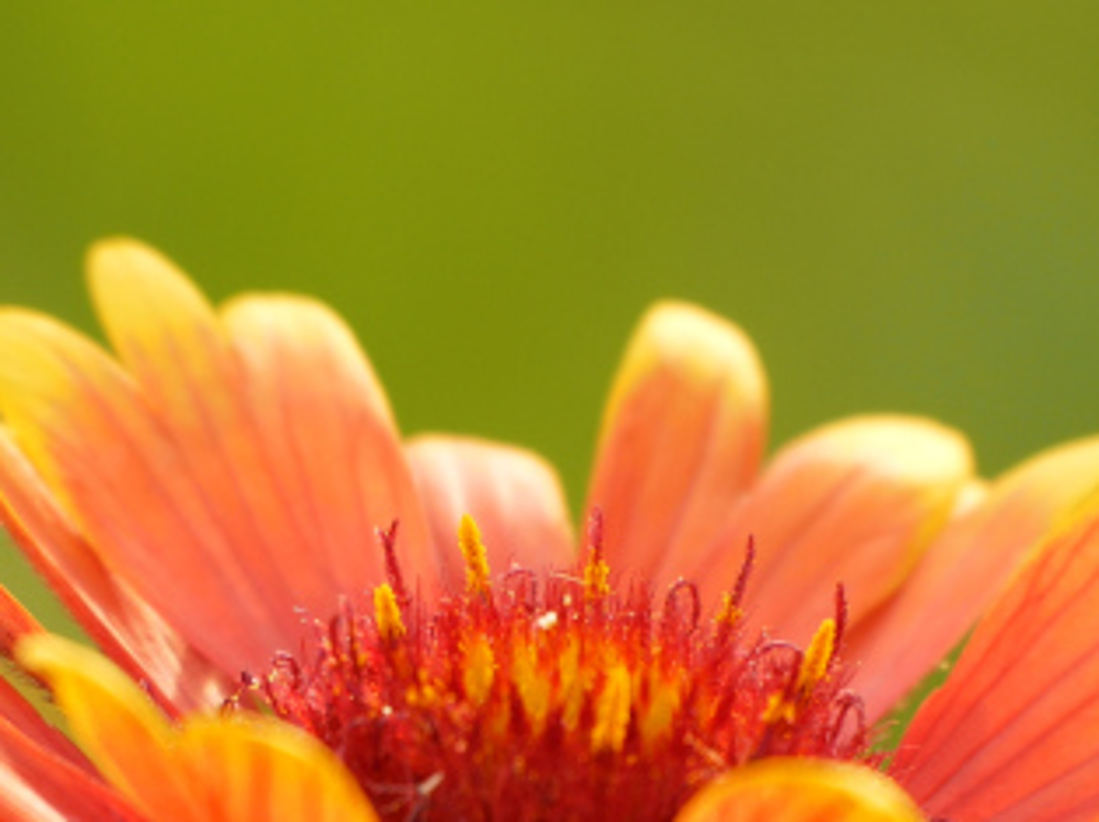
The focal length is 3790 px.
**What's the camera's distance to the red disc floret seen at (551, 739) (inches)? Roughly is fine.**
approximately 5 inches

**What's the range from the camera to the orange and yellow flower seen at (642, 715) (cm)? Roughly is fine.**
approximately 14 centimetres

